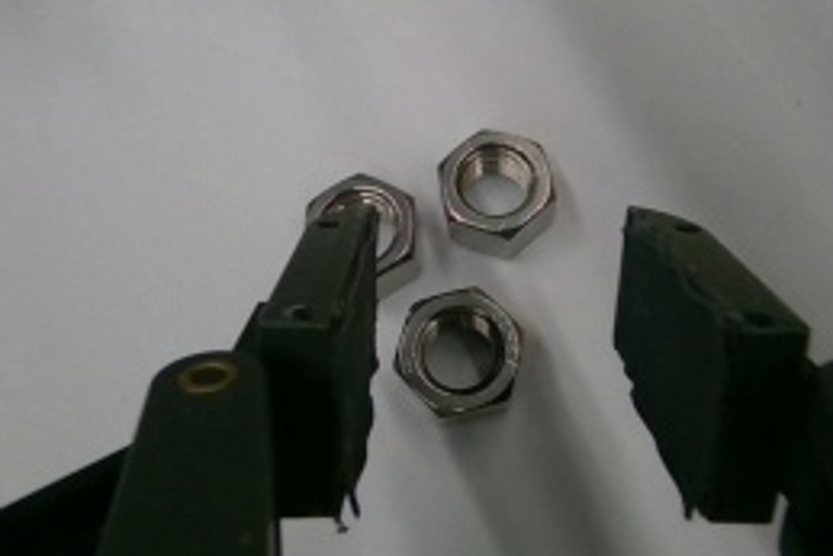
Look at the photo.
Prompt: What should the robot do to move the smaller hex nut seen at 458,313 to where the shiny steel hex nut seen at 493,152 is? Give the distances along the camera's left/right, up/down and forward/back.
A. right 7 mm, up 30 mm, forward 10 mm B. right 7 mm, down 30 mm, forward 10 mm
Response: A.

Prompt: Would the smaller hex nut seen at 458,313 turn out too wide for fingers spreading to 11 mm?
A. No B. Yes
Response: B.

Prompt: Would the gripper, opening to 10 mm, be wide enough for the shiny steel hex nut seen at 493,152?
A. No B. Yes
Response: A.

